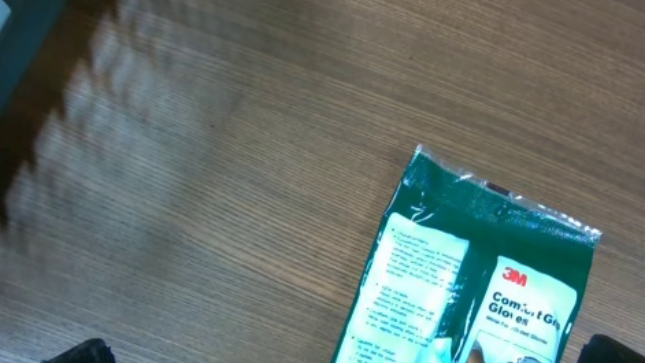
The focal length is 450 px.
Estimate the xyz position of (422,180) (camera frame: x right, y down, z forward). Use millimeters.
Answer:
(63, -1, 277)

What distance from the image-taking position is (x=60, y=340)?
260mm

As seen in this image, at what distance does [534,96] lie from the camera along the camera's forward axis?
0.304 m

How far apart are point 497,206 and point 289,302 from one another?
14.4 centimetres

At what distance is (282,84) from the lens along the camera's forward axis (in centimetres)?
30.0

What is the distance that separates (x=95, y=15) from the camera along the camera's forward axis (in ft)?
1.006

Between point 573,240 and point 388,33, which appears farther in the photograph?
point 388,33

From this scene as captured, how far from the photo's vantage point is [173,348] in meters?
0.261

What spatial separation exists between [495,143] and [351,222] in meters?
0.112

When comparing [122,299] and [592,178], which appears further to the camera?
[592,178]

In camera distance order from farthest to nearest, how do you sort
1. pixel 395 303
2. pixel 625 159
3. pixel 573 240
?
pixel 625 159 → pixel 573 240 → pixel 395 303

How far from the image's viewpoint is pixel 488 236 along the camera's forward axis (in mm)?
268

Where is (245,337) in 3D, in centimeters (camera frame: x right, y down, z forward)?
(-4.5, 9.3, 26.3)

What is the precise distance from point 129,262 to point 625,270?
31.6 centimetres

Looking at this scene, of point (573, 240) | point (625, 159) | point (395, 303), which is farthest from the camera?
point (625, 159)

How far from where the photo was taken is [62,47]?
30.1 centimetres

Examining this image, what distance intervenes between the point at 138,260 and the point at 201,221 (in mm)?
44

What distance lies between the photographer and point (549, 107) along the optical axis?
302 mm

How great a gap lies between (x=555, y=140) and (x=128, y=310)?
296 millimetres

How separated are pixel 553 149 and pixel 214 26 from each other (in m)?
0.244

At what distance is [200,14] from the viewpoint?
30.9 cm

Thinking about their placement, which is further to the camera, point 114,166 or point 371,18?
point 371,18

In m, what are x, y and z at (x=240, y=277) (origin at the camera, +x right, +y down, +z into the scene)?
(-0.050, 0.058, 0.271)
